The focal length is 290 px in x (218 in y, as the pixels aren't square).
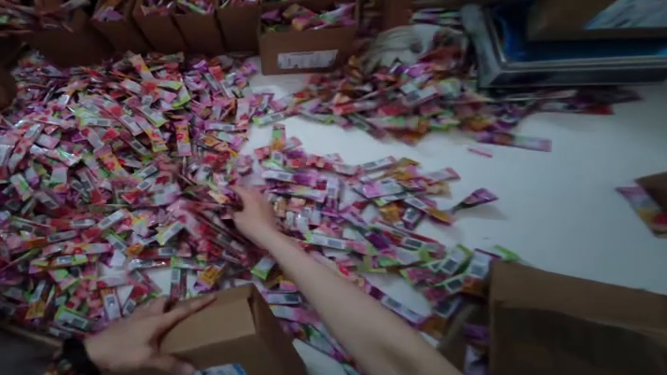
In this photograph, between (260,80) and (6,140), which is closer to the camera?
(6,140)

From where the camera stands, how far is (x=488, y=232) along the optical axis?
70.6cm

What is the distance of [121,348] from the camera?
0.275m

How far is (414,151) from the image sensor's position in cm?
74.1

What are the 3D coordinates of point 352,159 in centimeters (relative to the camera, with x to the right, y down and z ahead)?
(3.4, -8.0, 70.6)

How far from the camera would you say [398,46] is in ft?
2.413

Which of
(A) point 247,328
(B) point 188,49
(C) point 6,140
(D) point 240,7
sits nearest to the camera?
(A) point 247,328

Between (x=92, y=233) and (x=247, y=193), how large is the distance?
39.8 centimetres

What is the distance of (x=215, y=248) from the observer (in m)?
0.529

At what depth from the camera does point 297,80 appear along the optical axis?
0.741 metres

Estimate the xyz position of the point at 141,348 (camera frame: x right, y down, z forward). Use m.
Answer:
(-0.198, 0.238, 0.285)

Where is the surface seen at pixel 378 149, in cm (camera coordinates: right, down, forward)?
(8.6, -11.0, 72.8)

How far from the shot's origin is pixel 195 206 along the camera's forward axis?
44.9 centimetres

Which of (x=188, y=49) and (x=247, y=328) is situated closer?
(x=247, y=328)

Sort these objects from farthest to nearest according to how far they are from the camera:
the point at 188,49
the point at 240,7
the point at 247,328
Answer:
the point at 188,49 > the point at 240,7 > the point at 247,328

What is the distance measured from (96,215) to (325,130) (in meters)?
0.599

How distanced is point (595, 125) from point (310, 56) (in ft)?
1.961

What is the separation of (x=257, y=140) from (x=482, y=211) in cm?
46.1

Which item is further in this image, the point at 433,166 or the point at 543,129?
the point at 543,129

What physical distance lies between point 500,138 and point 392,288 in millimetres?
455

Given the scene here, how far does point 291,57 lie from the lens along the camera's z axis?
68.9cm

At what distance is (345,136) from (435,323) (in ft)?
1.552

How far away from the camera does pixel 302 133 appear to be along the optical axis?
70.7cm
